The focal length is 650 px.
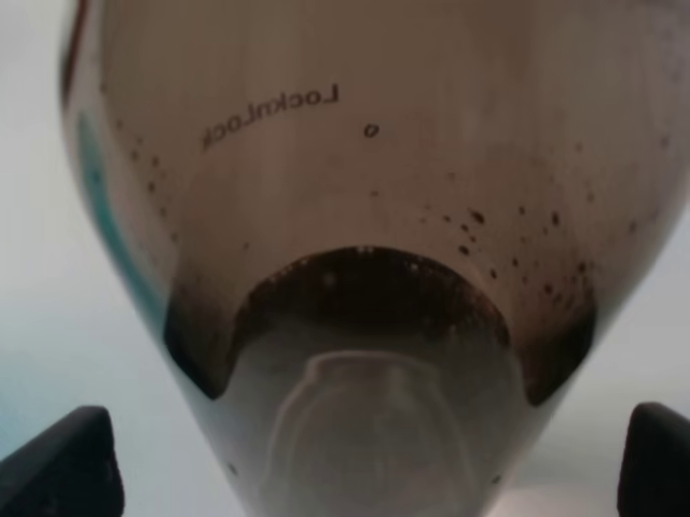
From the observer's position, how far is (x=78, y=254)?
0.258 meters

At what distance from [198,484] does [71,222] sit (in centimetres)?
12.3

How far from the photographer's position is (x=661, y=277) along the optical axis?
254 mm

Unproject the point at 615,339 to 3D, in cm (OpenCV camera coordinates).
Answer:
(9.7, 2.9, 24.0)

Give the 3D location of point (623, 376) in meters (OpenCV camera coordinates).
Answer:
(0.097, 0.041, 0.232)

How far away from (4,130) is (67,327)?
112mm

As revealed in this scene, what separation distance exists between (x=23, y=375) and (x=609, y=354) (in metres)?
0.206

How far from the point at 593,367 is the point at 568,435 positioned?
2.8cm

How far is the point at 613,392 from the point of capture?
22.8 cm

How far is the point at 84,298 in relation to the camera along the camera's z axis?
0.247 meters

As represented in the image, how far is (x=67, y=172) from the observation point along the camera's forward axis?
28.2cm

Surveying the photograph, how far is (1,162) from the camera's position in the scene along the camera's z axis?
0.936 feet

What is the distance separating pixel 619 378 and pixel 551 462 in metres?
0.042

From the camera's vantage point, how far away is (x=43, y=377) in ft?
0.749

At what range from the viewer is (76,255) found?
0.846 ft

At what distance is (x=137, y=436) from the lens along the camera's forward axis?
21.7 centimetres

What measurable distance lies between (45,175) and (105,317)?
0.261 feet

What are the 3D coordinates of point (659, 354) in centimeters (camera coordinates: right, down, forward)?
(11.2, 3.4, 23.7)
